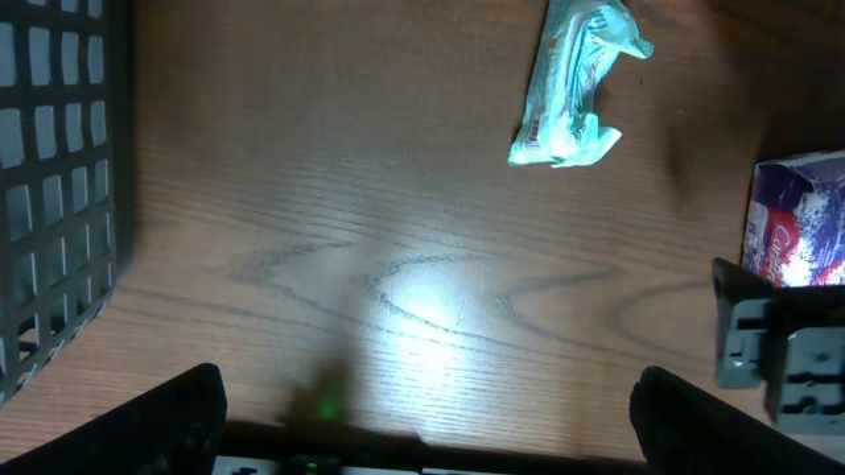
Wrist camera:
Compute the distance between the fingertips and the package at 590,32. Answer in cm. Return JSON.
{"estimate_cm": 23.6}
